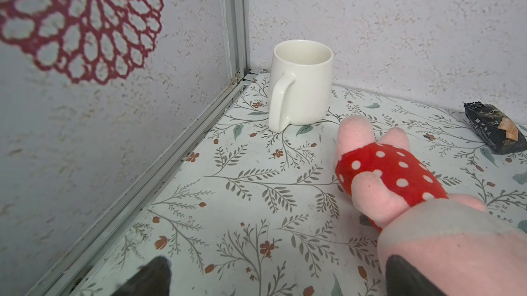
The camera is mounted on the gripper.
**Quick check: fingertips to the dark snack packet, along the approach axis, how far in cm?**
20.8 centimetres

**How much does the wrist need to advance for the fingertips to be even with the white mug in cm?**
21.3 centimetres

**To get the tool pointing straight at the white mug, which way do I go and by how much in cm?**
right by 1.9 centimetres, up by 2.6 centimetres

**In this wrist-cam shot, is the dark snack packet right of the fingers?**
yes

